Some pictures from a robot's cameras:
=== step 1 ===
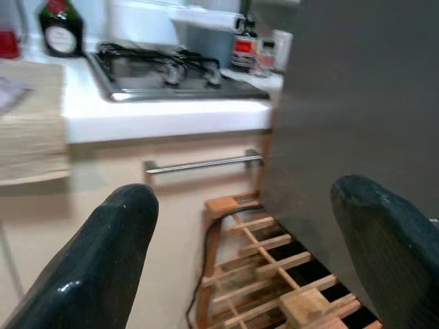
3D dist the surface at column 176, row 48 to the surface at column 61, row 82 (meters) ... 0.30
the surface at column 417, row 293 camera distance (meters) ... 0.06
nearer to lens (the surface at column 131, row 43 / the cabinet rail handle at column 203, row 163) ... cabinet rail handle at column 203, row 163
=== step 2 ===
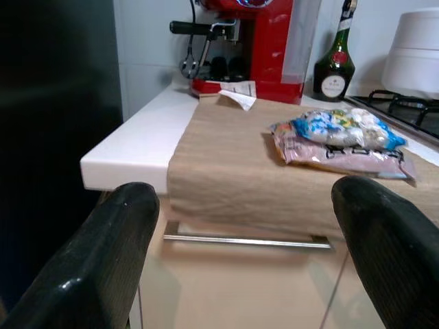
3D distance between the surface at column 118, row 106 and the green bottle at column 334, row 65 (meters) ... 0.56
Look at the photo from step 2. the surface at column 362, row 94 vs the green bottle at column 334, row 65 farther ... surface at column 362, row 94
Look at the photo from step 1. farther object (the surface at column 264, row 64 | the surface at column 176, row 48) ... surface at column 264, row 64
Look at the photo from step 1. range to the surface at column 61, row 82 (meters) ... 0.44
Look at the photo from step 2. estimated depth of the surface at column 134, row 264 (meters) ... 0.08
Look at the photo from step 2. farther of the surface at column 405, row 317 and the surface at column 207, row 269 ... surface at column 207, row 269
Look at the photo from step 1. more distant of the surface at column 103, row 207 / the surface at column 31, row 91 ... surface at column 31, row 91
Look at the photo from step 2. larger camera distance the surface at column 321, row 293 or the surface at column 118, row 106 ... surface at column 118, row 106
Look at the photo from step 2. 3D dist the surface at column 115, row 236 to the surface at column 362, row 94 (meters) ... 0.86
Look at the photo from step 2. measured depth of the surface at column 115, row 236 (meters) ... 0.07
